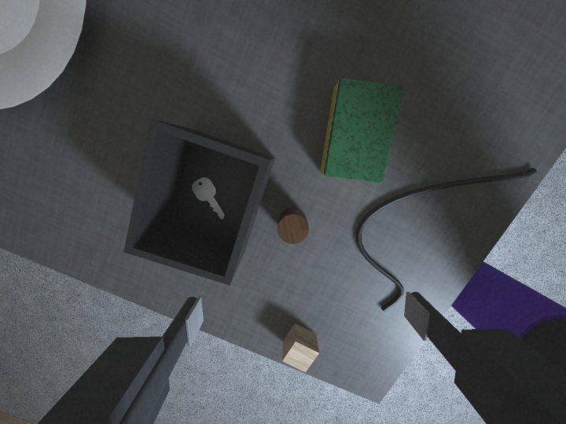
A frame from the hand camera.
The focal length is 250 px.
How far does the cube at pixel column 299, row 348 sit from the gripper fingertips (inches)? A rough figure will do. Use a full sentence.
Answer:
Distance from the claw tips to the cube at pixel column 299, row 348 is estimated at 8 in.
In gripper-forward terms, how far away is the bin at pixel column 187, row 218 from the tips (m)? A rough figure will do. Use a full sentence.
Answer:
Measured along the approach axis, the fingertips are short of the bin at pixel column 187, row 218 by 0.16 m.
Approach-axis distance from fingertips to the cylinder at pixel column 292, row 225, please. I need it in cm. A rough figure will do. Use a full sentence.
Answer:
To be level with the cylinder at pixel column 292, row 225, the gripper must still advance 13 cm.
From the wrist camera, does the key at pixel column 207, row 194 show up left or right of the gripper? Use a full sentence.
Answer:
Relative to the end effector, the key at pixel column 207, row 194 falls on the left.
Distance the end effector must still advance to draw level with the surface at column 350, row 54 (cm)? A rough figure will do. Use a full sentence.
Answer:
The forward offset of the surface at column 350, row 54 from the gripper's fingertips along the gripper's axis is 15 cm.
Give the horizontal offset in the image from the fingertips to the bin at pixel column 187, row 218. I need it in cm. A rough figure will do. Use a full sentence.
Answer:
The side-to-side move that centers the gripper on the bin at pixel column 187, row 218 is 11 cm to the left.
